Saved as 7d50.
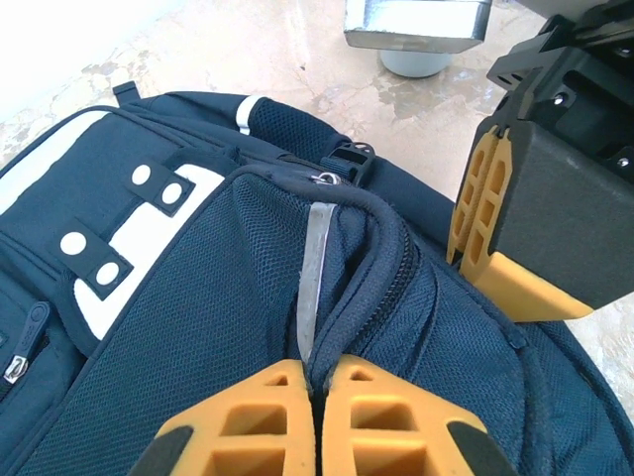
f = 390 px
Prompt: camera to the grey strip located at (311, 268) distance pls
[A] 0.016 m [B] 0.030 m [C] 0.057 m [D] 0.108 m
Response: [D]

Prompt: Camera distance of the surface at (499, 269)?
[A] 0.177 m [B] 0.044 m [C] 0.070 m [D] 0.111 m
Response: [D]

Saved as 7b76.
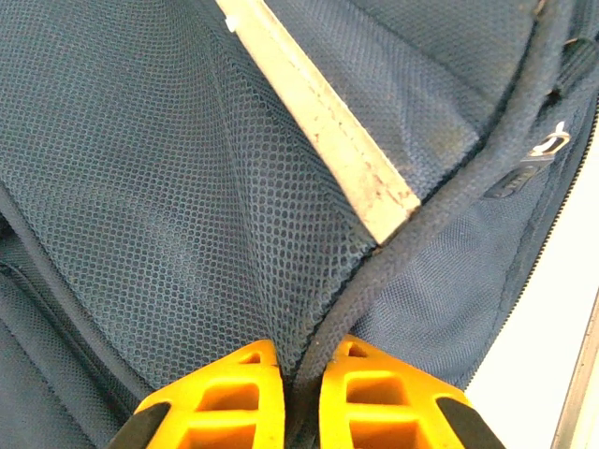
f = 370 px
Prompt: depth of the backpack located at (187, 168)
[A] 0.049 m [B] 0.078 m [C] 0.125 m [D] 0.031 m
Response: [C]

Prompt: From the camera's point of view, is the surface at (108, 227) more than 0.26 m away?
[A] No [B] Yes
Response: [A]

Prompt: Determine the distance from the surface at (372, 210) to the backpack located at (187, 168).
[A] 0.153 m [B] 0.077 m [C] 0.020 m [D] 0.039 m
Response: [B]

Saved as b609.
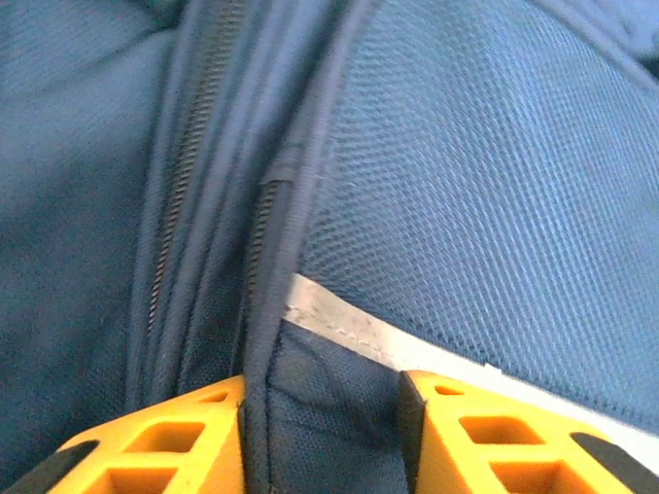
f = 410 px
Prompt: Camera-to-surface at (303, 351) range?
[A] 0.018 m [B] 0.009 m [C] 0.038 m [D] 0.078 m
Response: [D]

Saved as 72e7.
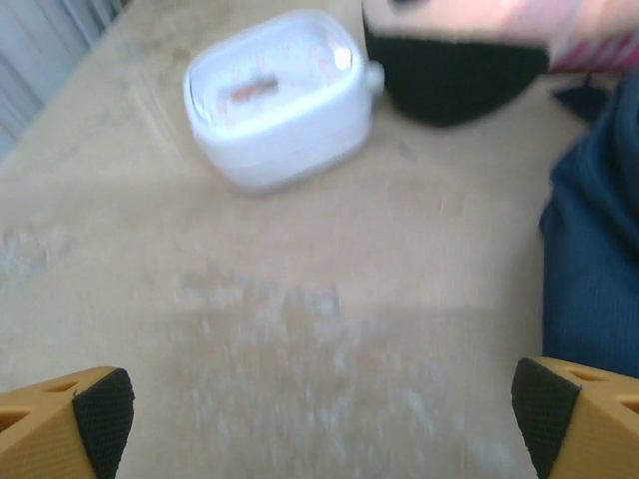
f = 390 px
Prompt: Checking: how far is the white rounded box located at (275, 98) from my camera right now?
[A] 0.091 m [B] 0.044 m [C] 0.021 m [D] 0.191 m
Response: [D]

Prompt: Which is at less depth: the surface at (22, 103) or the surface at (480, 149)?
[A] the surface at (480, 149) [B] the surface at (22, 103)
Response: [A]

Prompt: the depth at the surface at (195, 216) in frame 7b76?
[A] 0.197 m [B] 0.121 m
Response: [B]

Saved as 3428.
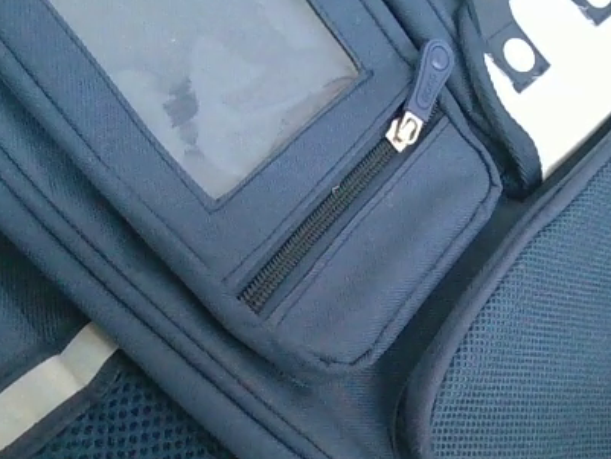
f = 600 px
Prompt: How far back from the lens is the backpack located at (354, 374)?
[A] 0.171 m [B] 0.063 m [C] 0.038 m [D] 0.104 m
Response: [A]

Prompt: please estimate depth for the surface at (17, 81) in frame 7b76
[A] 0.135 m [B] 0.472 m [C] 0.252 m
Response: [A]

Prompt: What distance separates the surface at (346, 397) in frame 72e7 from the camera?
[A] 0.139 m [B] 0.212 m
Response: [A]

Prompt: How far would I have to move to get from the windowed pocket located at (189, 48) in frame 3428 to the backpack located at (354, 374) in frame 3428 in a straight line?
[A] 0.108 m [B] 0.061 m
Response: [A]

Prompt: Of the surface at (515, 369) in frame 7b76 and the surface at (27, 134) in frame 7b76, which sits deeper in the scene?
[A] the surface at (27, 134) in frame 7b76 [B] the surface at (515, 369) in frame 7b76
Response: [B]

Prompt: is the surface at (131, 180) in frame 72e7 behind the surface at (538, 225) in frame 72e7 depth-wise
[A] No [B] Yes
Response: [B]

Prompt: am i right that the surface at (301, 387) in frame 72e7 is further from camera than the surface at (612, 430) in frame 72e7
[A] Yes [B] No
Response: [A]

